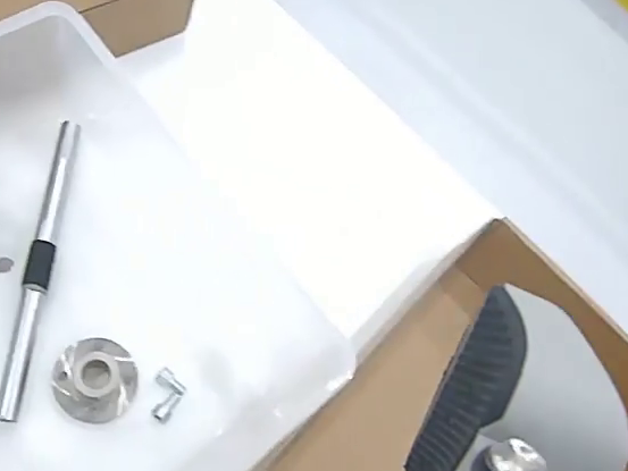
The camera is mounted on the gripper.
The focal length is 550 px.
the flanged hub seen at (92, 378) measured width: 54 mm.
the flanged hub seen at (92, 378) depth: 349 mm.
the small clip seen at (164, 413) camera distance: 354 mm.
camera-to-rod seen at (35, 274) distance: 353 mm.
